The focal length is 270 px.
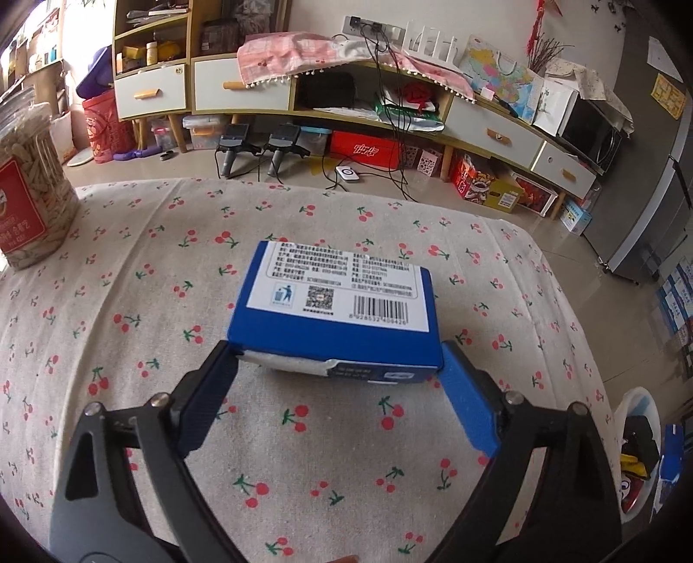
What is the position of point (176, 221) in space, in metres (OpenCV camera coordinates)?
(-0.121, -0.039, 0.175)

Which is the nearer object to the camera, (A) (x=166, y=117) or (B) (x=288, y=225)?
(B) (x=288, y=225)

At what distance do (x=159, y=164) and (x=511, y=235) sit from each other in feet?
3.746

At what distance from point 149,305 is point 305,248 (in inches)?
3.95

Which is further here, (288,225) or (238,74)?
(238,74)

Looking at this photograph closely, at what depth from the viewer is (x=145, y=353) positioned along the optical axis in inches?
4.39

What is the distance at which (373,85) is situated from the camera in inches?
33.14

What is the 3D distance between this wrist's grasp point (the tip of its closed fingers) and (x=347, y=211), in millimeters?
117

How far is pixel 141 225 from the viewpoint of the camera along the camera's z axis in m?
0.164

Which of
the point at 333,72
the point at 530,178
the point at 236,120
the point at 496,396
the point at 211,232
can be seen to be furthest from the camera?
the point at 530,178

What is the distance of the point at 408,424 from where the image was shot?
0.113m

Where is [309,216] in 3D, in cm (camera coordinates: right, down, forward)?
(-1.9, -4.3, 20.1)

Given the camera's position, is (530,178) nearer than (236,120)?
No

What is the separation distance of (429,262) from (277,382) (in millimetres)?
134

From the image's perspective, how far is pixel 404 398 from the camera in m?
0.121

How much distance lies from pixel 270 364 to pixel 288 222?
11.6cm

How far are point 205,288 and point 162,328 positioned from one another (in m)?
0.036

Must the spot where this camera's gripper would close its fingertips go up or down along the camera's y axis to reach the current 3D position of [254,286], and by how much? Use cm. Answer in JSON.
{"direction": "up", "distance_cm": 2.9}

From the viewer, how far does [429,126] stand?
0.785m

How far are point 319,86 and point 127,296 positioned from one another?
3.062 feet

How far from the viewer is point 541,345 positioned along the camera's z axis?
0.149 m

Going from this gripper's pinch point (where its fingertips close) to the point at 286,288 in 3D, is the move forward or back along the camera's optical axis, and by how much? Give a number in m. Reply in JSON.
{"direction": "back", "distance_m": 0.018}

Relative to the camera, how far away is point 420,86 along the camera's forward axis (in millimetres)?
786

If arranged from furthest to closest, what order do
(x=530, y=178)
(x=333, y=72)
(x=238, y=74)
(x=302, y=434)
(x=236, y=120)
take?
(x=530, y=178) > (x=236, y=120) > (x=333, y=72) > (x=238, y=74) > (x=302, y=434)

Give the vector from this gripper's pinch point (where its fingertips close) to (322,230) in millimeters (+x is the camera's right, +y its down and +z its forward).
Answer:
(-9, -66, 62)

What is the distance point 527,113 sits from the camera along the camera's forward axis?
802mm

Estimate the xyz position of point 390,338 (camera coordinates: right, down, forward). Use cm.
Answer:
(2.2, 2.7, 10.5)
